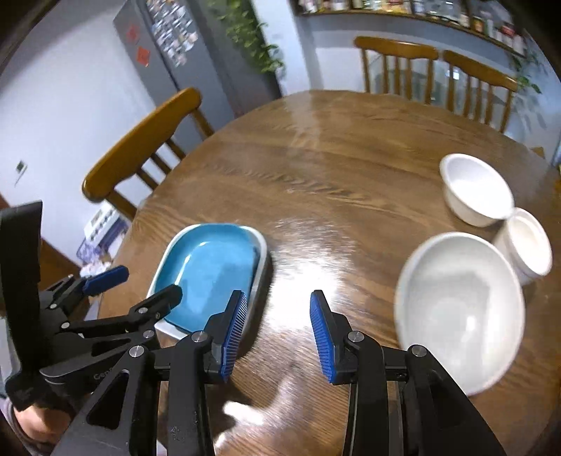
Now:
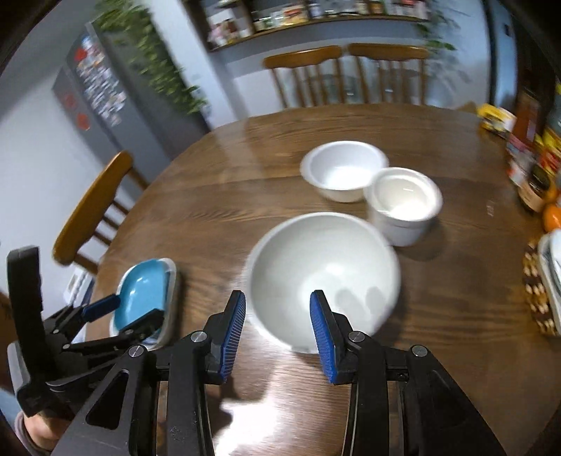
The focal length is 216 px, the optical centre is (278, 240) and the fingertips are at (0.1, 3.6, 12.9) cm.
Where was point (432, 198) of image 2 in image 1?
[546, 252]
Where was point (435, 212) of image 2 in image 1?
[549, 270]
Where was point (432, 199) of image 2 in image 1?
[547, 254]
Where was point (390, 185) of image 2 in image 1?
[515, 225]
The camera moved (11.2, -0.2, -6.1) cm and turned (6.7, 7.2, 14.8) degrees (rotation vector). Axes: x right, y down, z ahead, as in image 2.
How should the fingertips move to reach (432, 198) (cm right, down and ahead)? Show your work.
Match in image 1: (546, 252)
Lens distortion: too large to triangulate
Depth by eye ~ 19.0 cm
Right of the camera ~ 16.8 cm
Down from the camera ~ -4.6 cm
Offset = (right, down, depth) - fingertips = (16.8, -4.6, 19.0) - (0.1, 3.6, 12.9) = (16.7, -8.2, 6.1) cm
Is that point where the fingertips would close? no
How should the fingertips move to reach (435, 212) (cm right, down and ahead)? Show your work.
Match in image 1: (549, 270)
Lens distortion: too large to triangulate
Depth by eye ~ 17.6 cm
Right of the camera ~ 15.9 cm
Down from the camera ~ -2.8 cm
Offset = (right, down, depth) - fingertips = (15.9, -2.8, 17.6) - (0.1, 3.6, 12.9) = (15.8, -6.4, 4.7) cm
Is that point where the fingertips would close? no
